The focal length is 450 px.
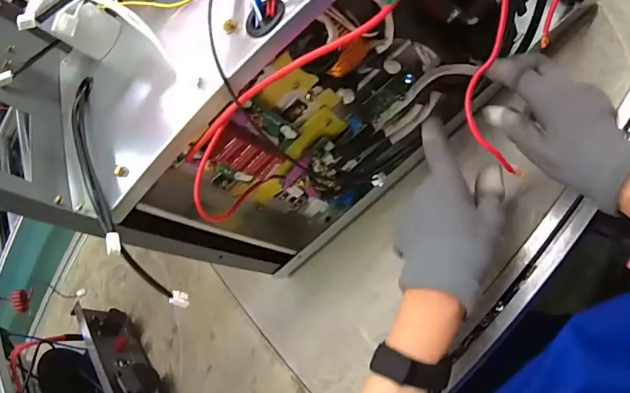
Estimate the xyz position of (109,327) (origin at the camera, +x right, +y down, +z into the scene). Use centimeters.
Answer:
(-30.6, 19.2, 58.6)

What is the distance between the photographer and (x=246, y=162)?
0.36 meters

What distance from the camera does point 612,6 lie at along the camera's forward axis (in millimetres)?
393

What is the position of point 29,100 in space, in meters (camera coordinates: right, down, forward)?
(-0.264, -0.084, 0.340)

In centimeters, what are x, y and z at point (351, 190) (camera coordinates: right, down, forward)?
(4.0, -0.7, 49.5)

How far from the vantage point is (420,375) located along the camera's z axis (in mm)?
304

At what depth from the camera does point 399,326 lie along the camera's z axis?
0.33 meters

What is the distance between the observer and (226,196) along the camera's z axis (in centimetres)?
41.9

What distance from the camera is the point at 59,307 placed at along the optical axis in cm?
84.4

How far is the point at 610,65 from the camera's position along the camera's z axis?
382 millimetres

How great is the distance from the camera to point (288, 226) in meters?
0.51

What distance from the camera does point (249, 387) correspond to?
515 millimetres
